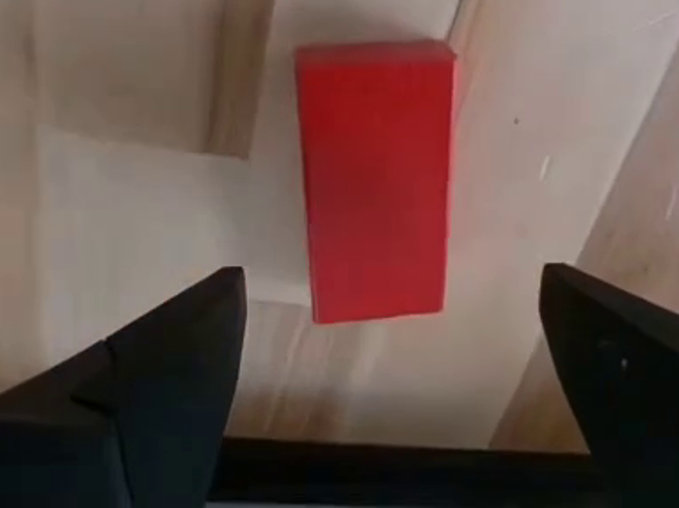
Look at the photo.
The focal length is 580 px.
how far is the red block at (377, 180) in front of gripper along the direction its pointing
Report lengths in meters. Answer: It's 0.014 meters.
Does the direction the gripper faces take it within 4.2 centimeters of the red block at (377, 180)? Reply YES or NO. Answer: YES
